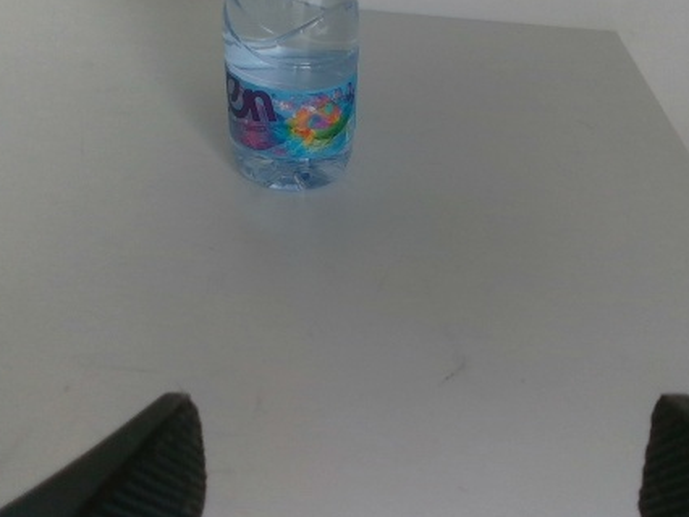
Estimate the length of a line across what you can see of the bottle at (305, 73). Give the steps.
Actual size ≈ 6.2 cm
Edge pixels: (227, 73), (356, 73)
Apparent size = 356 - 227 = 129 px
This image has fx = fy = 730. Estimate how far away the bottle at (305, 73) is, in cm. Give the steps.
Distance = focal length · actual size / apparent size = 730 · 6.2 / 129 = 35.1 cm
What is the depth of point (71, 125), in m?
0.414
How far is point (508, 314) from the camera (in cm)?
32.2
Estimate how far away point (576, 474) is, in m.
0.256
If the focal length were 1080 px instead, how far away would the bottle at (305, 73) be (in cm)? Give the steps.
Distance = focal length · actual size / apparent size = 1080 · 6.2 / 129 = 51.9 cm
